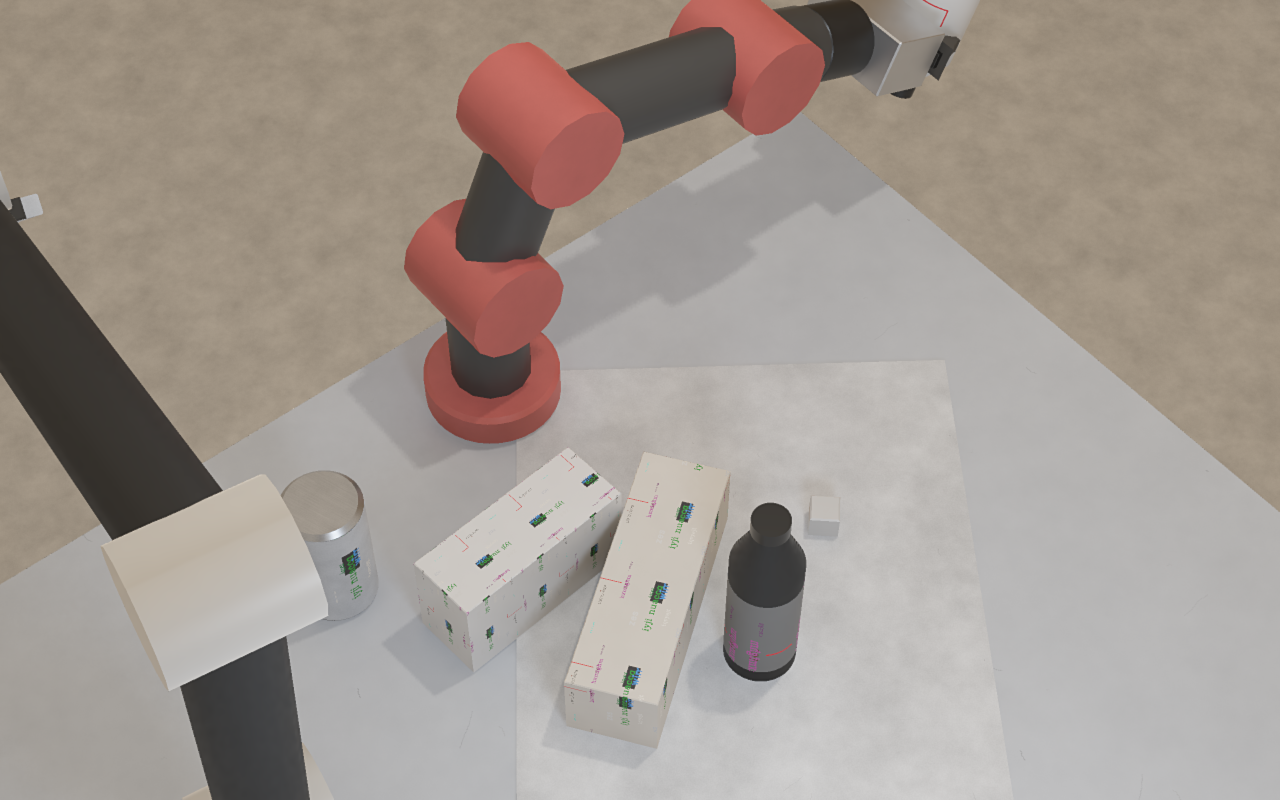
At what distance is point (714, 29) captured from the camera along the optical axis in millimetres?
1688

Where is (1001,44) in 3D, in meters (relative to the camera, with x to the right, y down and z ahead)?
(0.585, -0.576, 3.412)

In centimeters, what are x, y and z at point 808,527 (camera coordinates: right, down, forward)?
(13.8, 10.5, 172.8)

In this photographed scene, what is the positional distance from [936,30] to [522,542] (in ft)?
1.915

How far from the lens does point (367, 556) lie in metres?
1.641

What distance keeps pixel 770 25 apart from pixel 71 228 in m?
1.767

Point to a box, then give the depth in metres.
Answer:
(518, 558), 1.609 metres

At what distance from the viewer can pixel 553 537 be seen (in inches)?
63.79

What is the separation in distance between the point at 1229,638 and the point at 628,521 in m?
0.486

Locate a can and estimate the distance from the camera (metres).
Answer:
(336, 539), 1.588 metres

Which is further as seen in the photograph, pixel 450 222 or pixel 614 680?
pixel 450 222

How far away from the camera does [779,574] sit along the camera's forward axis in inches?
60.49

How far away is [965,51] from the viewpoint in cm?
340.2

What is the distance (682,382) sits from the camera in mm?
1824

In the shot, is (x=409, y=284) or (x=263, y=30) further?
(x=263, y=30)

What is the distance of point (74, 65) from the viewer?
11.090 feet

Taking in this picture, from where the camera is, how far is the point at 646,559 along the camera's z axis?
1.632 metres

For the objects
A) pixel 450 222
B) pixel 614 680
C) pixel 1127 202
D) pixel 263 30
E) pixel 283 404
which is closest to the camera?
pixel 614 680

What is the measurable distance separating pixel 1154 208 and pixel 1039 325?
55.77 inches
